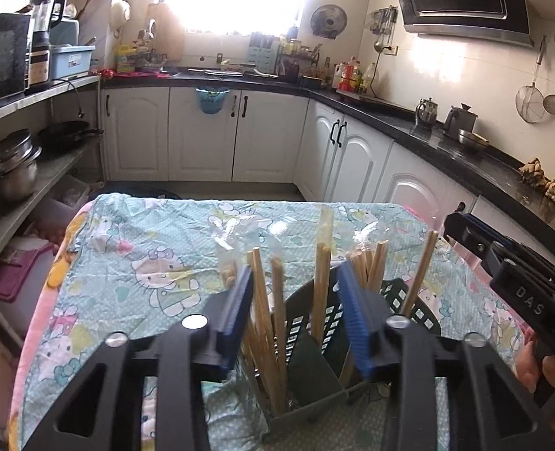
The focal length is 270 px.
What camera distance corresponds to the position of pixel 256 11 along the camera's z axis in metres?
1.559

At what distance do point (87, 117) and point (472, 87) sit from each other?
2066 millimetres

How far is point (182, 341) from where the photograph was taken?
0.236 feet

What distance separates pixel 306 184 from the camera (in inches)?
63.10

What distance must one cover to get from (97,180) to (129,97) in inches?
20.41

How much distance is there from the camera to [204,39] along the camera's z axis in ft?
5.127

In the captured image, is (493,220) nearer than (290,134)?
Yes

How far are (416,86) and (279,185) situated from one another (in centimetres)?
112.0

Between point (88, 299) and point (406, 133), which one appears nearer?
point (88, 299)

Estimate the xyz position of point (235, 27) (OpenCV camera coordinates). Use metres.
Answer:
(-0.343, -1.474, 1.595)

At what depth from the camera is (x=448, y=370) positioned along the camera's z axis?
61 mm

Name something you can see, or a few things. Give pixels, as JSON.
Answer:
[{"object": "holder", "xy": [315, 401]}]

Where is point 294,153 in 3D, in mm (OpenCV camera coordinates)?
(105, -460, 1665)

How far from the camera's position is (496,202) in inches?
17.90

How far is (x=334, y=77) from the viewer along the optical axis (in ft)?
5.599

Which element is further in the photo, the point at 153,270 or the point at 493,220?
the point at 493,220

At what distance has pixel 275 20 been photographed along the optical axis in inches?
63.96

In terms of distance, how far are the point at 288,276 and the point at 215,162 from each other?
1.330 metres
